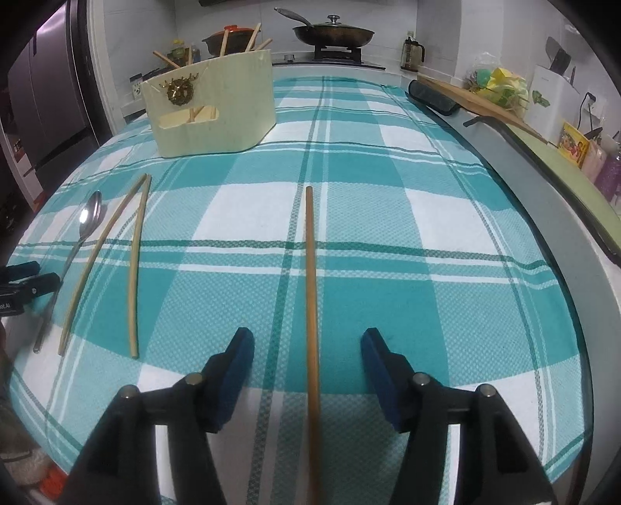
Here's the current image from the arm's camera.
<question>Let me know the depth of point (378, 248). [centimetres]</question>
<answer>around 16.0 cm</answer>
<question>What's the z-distance of the dark roll at (433, 97) from the camera in centimetres?</question>
<answer>around 34.7 cm</answer>
<question>Tell me the distance from the viewpoint to the holder at (211, 104). [centimetres]</question>
<answer>around 20.4 cm</answer>
<question>What's the distance to the single chopstick at (310, 272) from the camera position in centimetres?</question>
<answer>around 14.9 cm</answer>
